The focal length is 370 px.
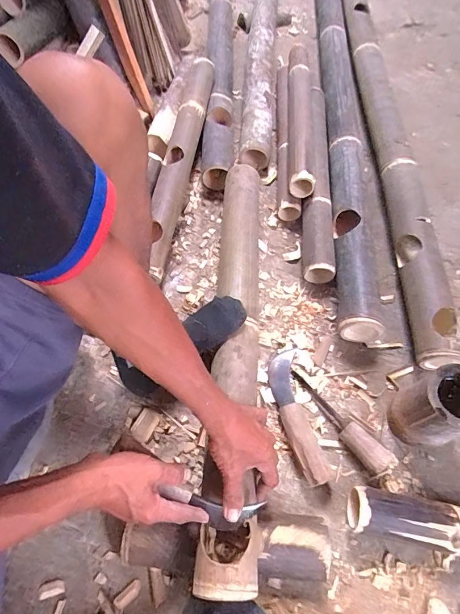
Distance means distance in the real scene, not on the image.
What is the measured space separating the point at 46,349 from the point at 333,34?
1.213 metres

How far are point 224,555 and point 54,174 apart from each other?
1.611ft

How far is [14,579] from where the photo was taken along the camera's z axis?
516 mm

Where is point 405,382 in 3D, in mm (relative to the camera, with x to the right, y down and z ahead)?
(320, 138, 677)

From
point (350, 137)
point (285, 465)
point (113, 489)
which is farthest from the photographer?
point (350, 137)

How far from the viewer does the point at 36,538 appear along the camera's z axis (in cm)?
53.9

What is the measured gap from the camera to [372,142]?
87.7 centimetres

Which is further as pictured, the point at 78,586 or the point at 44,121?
the point at 78,586

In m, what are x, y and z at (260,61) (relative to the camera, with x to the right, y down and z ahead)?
(0.083, -0.670, 1.012)

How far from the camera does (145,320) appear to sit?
37.1cm

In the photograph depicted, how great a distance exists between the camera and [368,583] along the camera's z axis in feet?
1.755

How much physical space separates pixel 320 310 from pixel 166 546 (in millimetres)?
476

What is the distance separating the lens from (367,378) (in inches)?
26.66

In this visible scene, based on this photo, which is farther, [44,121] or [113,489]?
[113,489]

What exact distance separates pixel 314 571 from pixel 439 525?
183 millimetres

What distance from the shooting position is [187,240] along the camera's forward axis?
824mm

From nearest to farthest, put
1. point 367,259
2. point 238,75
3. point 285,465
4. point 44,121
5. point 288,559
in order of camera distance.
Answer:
point 44,121, point 288,559, point 285,465, point 367,259, point 238,75

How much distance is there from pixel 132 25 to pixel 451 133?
887mm

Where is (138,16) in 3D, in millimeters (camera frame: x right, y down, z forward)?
(-227, -724, 923)

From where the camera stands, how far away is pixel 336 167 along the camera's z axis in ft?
2.786

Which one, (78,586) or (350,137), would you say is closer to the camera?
(78,586)

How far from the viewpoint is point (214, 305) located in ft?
2.043

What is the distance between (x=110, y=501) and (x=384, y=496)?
382mm
